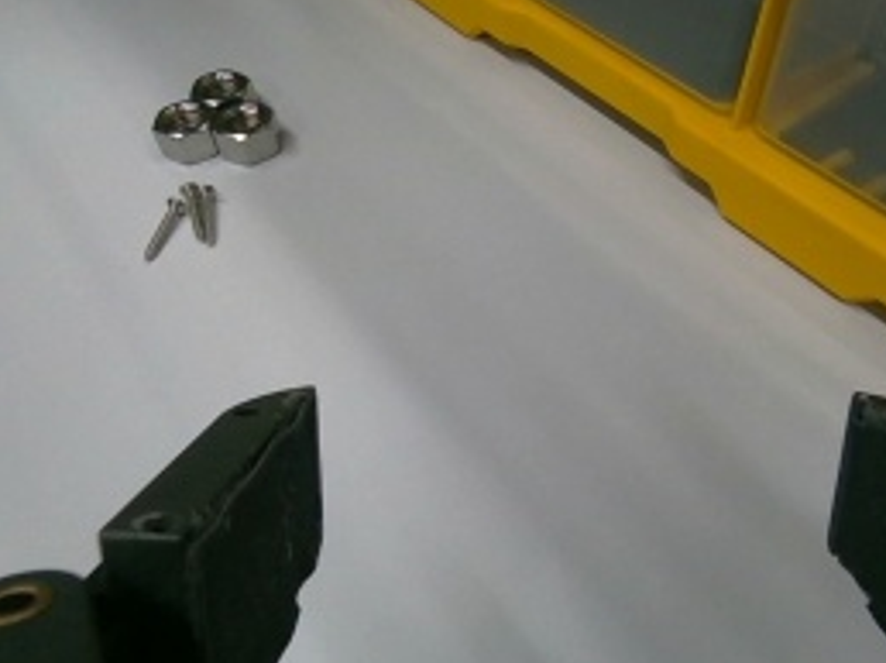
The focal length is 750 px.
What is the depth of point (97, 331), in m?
0.223
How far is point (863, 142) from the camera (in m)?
0.208
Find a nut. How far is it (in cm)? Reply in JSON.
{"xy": [245, 128], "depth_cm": 25.9}
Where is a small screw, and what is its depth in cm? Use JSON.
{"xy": [173, 214], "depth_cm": 24.8}
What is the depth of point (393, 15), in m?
0.327
